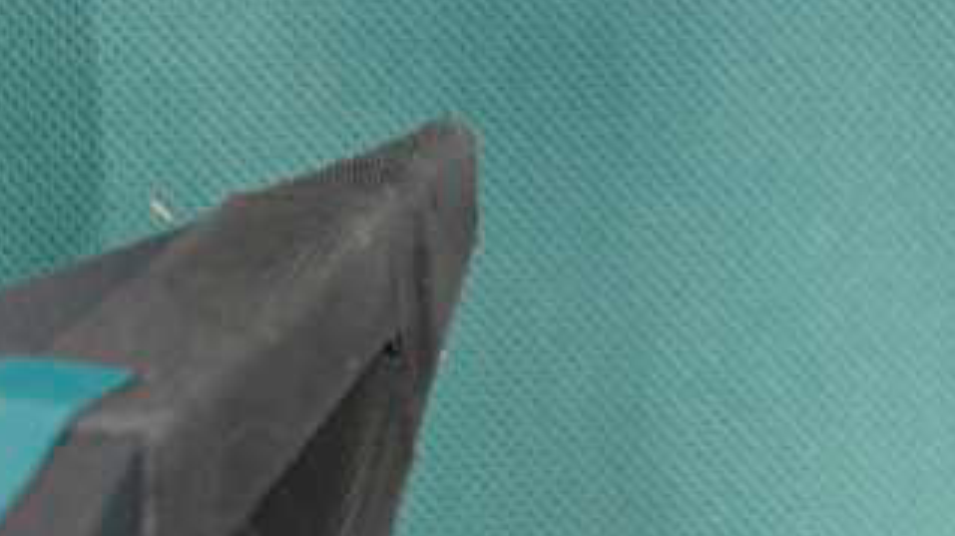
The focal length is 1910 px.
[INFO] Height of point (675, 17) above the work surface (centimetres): 0.0
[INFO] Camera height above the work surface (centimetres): 20.2
